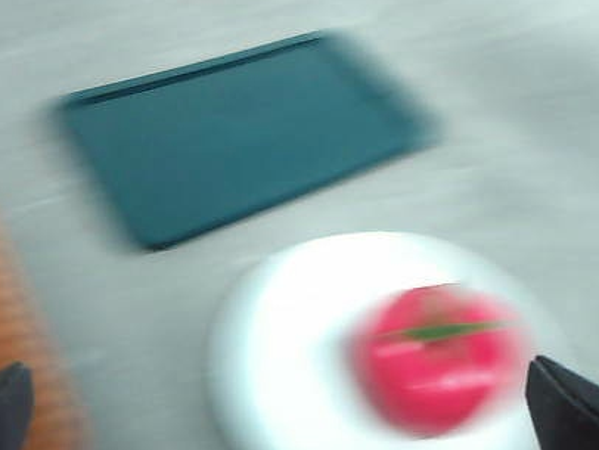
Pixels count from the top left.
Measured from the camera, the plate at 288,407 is 36.8 cm away.
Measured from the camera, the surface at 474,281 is 43.3 cm away.
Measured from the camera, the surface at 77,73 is 54.0 cm away.
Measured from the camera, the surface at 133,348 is 38.0 cm away.
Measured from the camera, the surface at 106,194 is 44.9 cm away.
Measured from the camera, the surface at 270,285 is 41.3 cm away.
